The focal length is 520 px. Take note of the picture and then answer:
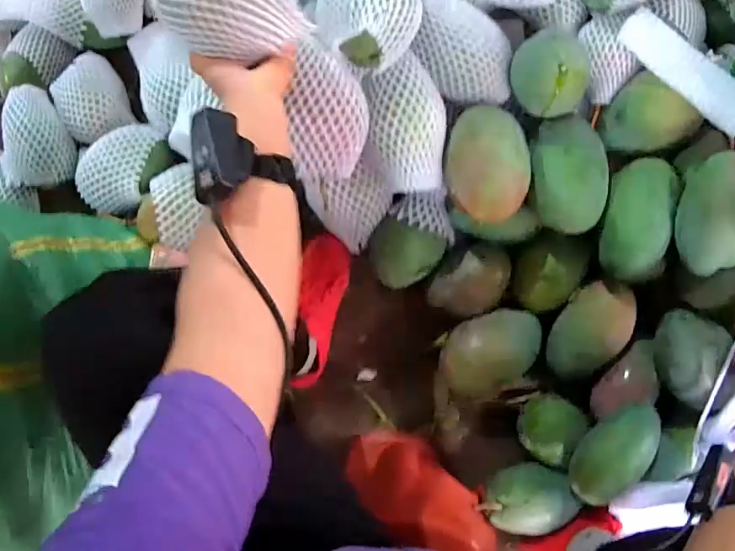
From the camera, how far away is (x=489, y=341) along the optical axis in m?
0.67

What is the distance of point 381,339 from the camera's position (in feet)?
2.40

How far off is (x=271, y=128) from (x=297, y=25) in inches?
5.10

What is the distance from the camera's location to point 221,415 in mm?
257

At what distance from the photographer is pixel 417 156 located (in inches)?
23.65

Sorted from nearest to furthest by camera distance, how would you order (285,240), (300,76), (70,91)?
(285,240) → (300,76) → (70,91)

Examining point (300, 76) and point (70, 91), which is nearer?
point (300, 76)

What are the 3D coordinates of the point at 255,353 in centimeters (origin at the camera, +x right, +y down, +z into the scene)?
(-7.1, 5.1, 32.4)

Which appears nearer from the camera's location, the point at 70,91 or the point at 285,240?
the point at 285,240

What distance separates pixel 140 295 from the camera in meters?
0.35

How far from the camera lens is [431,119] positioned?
1.936 ft

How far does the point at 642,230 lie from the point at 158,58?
68.2 centimetres

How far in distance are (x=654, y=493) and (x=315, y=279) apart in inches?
23.12

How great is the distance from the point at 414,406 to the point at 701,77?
1.970 feet

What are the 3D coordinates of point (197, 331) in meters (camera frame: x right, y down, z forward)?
(-0.108, 0.037, 0.318)

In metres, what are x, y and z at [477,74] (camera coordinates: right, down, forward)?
(0.136, -0.239, 0.581)

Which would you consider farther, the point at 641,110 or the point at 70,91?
the point at 70,91

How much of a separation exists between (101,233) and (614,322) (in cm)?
69.4

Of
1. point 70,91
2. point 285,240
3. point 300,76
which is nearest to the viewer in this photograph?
point 285,240

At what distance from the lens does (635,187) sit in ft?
1.92

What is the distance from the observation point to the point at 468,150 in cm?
57.1

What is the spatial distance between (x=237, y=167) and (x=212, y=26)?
16.6cm

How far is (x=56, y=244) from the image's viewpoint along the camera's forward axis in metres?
0.53
